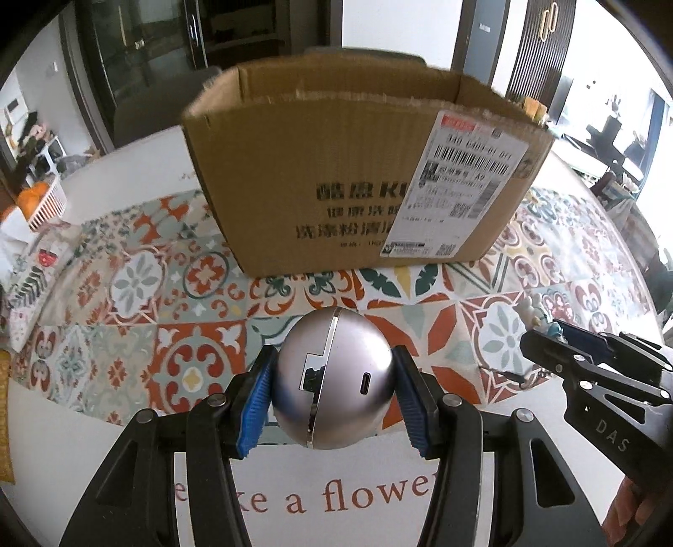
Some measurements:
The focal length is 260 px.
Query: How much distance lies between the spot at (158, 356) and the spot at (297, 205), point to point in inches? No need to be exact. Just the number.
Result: 7
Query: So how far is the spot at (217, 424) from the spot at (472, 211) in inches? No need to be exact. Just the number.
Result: 8
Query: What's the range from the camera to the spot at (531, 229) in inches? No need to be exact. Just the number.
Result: 11
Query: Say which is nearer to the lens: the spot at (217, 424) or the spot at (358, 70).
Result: spot at (217, 424)
